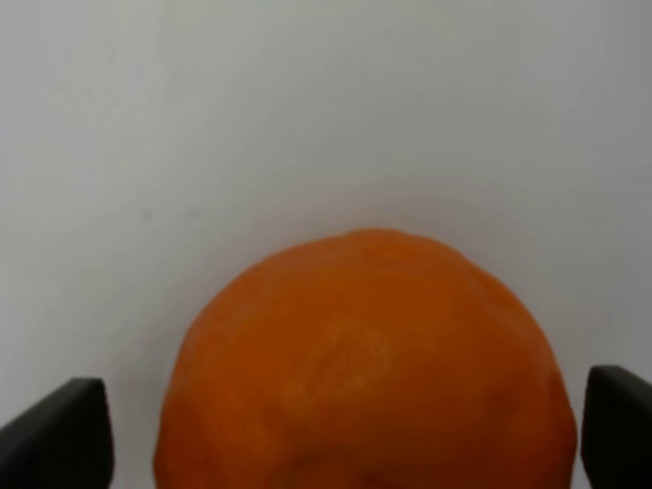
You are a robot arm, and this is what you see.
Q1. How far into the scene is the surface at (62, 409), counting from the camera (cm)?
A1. 10.3 cm.

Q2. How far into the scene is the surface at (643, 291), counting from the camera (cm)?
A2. 14.8 cm.

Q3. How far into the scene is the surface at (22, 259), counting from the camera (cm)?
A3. 13.2 cm.

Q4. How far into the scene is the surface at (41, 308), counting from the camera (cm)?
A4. 13.4 cm.

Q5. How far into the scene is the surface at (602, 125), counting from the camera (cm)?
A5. 13.7 cm.

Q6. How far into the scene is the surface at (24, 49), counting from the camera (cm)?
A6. 12.2 cm.

